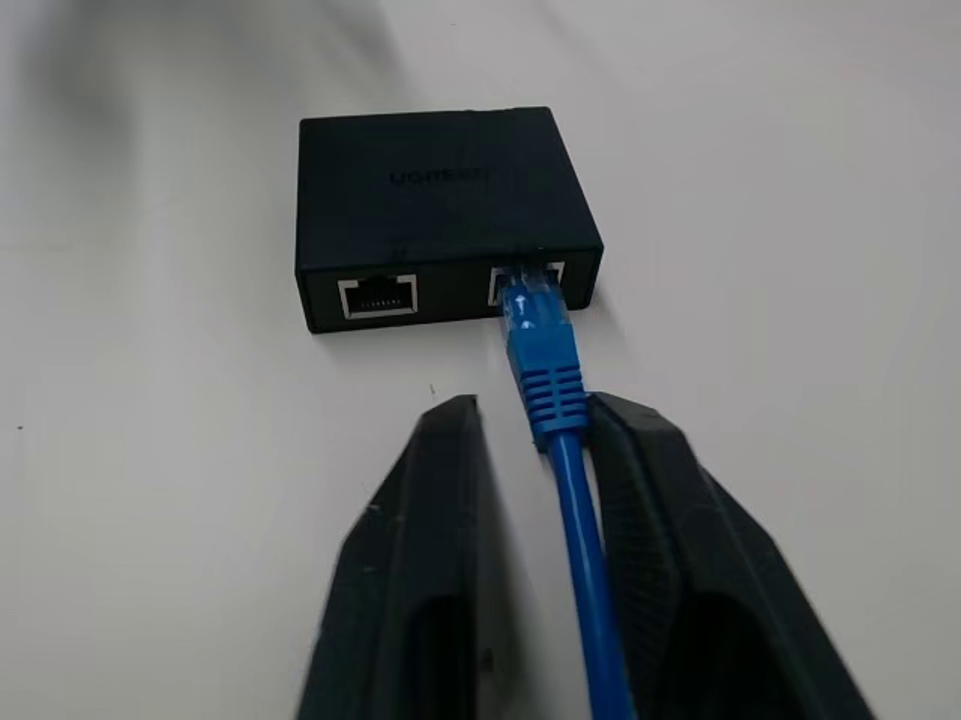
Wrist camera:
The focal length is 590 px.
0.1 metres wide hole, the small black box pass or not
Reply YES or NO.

YES.

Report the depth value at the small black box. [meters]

It's 0.112 metres away.

